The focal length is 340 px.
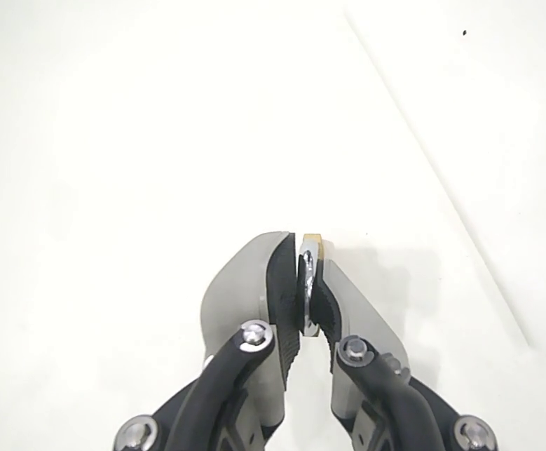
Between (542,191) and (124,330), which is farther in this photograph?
(124,330)

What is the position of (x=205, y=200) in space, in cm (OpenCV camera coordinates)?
(-3.7, -1.3, 19.2)

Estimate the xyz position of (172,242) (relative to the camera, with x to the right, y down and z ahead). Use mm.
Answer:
(-56, 10, 196)

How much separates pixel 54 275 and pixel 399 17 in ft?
0.801

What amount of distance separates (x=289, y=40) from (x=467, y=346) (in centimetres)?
18.3

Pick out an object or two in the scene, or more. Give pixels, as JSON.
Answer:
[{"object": "small brass lock", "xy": [313, 240]}]

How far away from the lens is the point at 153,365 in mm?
194

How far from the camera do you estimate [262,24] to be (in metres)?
0.191

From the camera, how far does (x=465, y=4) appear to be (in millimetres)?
164

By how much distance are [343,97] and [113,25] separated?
0.475ft

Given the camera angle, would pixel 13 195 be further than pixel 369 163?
Yes

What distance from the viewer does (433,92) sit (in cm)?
16.5

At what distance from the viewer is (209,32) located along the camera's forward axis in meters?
0.199

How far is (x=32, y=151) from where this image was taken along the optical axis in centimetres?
22.5

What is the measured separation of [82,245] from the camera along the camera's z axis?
21.1 cm

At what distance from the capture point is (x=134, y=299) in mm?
200

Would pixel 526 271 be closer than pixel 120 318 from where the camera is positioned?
Yes

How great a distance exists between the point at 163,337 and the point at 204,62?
0.155m
